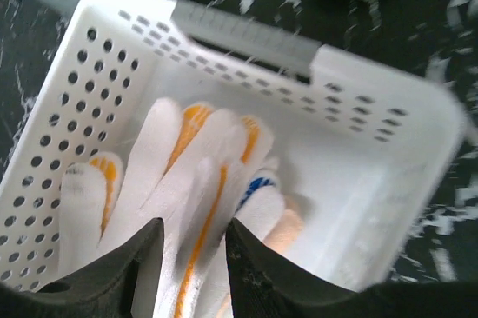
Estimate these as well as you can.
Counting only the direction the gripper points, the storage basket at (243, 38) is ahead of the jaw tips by 0.073 m.
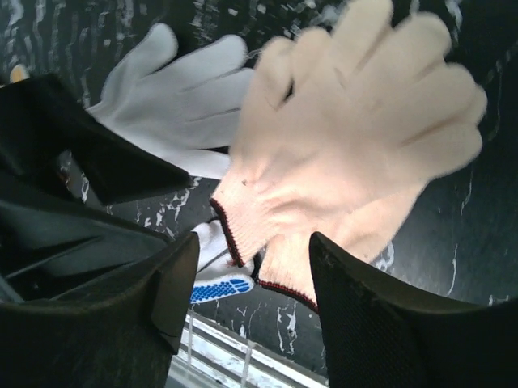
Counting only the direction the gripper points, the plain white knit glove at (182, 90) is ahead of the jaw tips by 0.178 m.
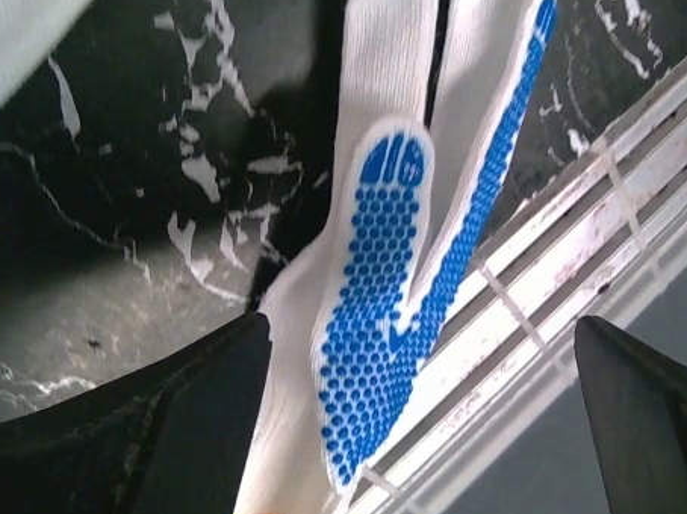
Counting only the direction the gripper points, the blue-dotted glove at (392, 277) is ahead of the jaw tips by 0.024 m.
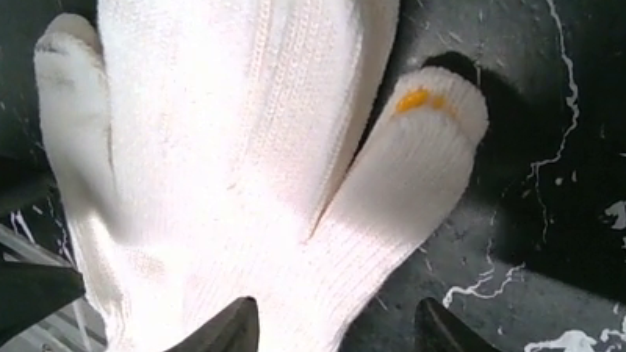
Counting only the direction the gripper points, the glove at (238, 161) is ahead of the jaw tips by 0.046 m.
